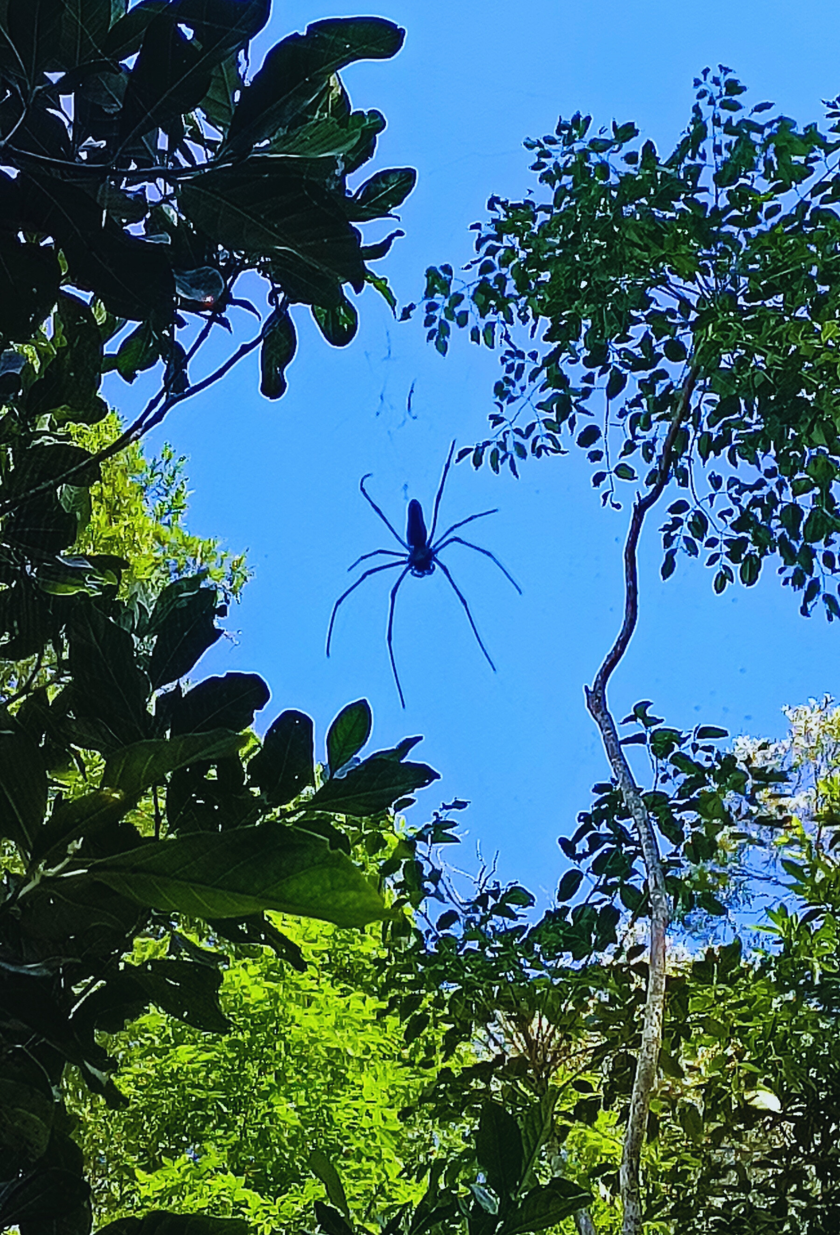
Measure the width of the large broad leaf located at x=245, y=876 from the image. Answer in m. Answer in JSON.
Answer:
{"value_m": 0.06}
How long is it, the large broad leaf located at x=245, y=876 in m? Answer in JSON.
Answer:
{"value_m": 0.20}
